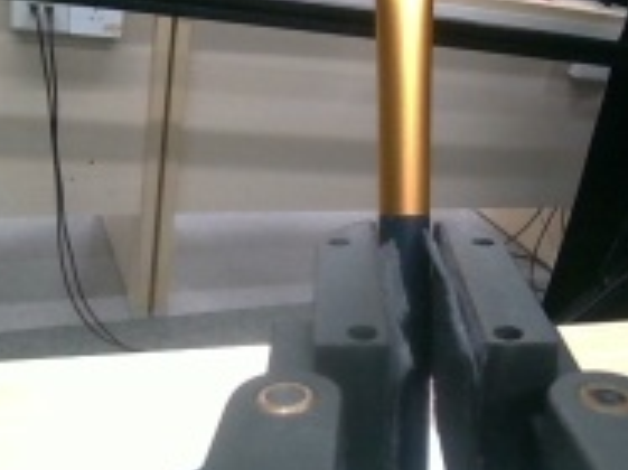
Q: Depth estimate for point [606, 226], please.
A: 4.5 feet
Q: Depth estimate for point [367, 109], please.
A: 5.1 feet
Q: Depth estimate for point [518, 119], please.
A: 5.6 feet
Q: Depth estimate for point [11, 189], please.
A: 4.3 feet
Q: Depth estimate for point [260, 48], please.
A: 4.6 feet
